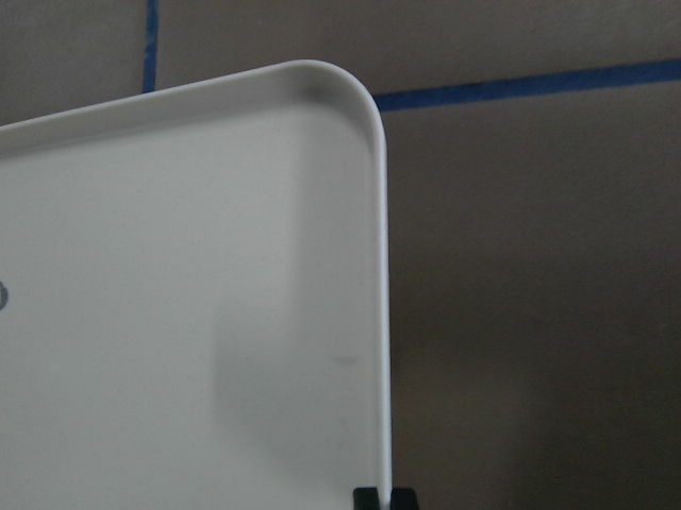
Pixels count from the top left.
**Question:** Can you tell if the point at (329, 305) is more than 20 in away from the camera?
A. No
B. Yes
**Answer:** A

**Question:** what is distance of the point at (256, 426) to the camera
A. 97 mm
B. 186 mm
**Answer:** B

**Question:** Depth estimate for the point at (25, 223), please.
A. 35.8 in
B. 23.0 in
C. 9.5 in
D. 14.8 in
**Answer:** C

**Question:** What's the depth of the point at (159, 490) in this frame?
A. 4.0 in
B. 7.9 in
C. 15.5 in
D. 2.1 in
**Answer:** B

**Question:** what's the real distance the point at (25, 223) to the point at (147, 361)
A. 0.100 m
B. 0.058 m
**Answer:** A

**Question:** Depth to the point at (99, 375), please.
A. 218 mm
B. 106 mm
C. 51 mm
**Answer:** A

